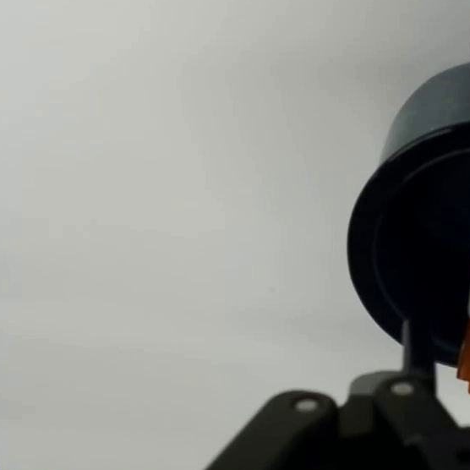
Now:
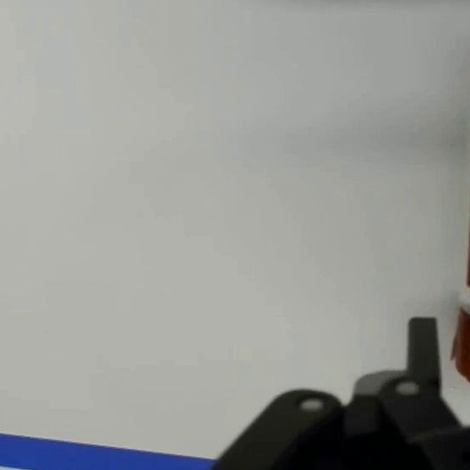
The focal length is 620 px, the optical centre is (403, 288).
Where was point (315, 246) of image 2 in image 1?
hidden
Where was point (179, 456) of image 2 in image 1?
out of view
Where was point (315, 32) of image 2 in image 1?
hidden
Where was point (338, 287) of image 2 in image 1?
hidden
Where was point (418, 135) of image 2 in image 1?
out of view
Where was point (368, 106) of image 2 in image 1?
out of view
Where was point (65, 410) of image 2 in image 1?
out of view
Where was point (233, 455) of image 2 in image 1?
on the gripper
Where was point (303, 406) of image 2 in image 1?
on the gripper
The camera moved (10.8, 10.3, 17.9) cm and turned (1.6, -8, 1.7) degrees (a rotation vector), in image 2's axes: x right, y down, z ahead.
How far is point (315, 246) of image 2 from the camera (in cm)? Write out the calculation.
In image 1: hidden, so can't triangulate
Depth ≈ 20.4 cm
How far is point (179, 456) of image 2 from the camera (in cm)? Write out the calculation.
In image 1: out of view, so can't triangulate
Depth ≈ 27.7 cm
